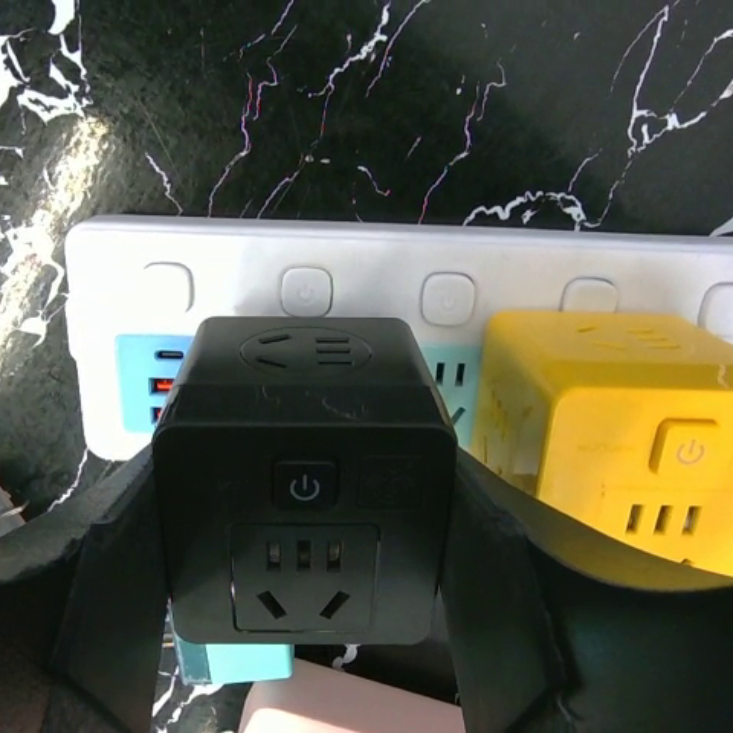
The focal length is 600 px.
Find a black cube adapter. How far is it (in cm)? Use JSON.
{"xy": [304, 442], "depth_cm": 11.4}
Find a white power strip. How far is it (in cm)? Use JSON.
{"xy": [156, 275], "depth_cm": 17.8}
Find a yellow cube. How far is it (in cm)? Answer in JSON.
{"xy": [637, 423], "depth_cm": 12.9}
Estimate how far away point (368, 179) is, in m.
0.195
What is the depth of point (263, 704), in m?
0.234
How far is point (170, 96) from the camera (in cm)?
18.8
